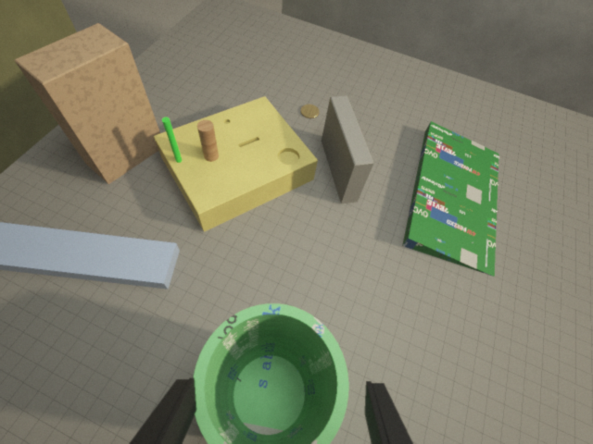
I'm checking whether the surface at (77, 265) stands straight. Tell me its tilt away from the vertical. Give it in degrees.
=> 90
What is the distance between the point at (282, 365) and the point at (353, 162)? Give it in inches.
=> 6.1
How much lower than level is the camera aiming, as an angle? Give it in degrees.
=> 60
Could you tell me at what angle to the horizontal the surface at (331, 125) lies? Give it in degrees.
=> 90
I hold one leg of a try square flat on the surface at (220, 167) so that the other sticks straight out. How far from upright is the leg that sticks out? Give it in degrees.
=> 0
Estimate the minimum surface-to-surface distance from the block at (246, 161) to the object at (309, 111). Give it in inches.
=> 1.4
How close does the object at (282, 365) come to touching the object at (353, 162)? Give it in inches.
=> 5.1
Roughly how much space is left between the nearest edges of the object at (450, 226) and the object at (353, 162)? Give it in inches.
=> 1.8
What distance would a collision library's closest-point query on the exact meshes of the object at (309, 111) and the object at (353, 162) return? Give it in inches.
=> 1.3
